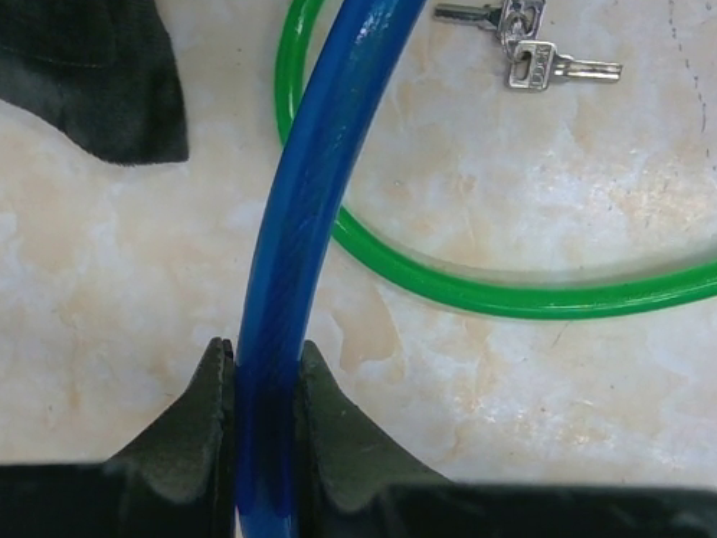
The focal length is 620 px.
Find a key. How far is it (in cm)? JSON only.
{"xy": [540, 65], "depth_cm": 23.9}
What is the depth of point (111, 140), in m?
0.273
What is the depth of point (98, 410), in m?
0.342
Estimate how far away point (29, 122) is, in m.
0.321
